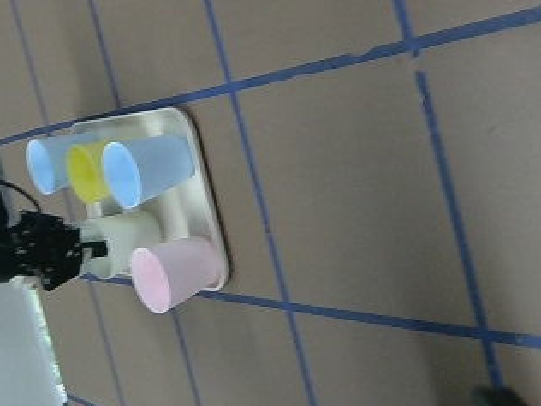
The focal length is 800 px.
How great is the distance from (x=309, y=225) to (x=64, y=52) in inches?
19.63

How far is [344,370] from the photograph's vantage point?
886 mm

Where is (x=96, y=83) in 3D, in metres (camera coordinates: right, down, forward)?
(-0.242, -0.167, 1.088)

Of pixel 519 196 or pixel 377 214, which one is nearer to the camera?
pixel 519 196

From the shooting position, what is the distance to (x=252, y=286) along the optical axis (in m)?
0.962

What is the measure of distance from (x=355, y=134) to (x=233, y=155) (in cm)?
19.3

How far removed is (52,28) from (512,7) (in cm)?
74.9

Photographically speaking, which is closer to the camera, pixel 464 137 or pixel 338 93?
pixel 464 137

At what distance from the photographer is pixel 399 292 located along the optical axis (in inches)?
31.01

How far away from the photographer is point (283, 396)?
3.217 ft

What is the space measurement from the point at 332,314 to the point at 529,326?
240 mm

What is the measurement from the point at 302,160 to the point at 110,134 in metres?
0.317

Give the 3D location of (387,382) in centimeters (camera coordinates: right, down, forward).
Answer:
(11.5, 17.8, 84.1)

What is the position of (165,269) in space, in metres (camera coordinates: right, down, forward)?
(-0.122, 0.078, 0.930)

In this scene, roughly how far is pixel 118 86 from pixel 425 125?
500mm

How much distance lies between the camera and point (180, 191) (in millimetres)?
993

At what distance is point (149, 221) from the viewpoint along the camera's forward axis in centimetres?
105.4

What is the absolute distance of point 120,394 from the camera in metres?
1.304

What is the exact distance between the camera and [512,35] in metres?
0.598

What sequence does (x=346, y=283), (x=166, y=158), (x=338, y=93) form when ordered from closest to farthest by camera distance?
(x=338, y=93) → (x=346, y=283) → (x=166, y=158)

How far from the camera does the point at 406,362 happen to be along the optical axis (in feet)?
2.648

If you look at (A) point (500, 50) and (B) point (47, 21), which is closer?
(A) point (500, 50)

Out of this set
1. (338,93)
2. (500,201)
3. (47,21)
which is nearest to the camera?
(500,201)
